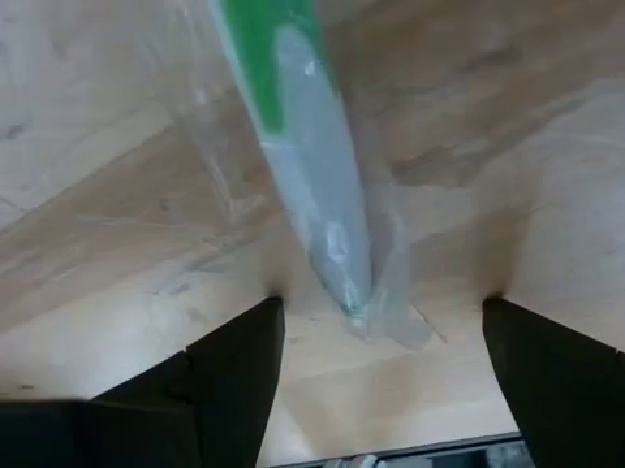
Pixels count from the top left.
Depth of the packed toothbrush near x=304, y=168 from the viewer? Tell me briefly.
Roughly 8 centimeters from the viewpoint.
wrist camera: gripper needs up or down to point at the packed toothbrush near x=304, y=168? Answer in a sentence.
Move the hand up.
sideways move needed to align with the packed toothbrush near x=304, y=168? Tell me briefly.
Around 2 centimeters left.
